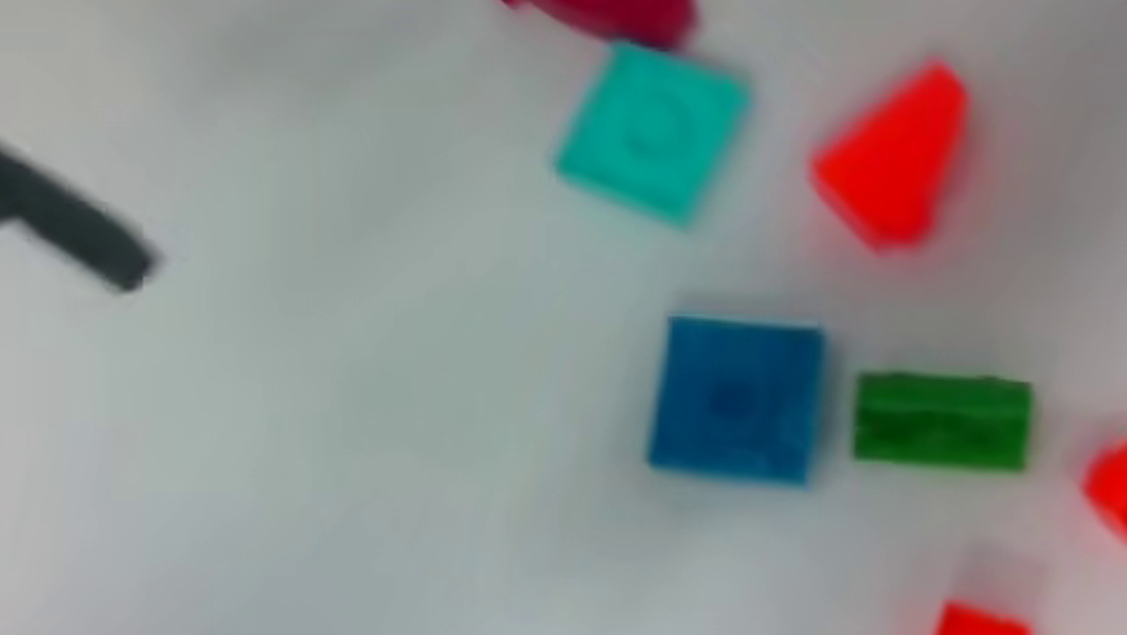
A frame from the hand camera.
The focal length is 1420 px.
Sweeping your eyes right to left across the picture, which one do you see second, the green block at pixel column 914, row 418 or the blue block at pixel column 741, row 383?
The blue block.
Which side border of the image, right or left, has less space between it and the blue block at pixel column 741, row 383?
Right.
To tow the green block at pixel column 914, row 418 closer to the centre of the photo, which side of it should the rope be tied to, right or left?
Left.
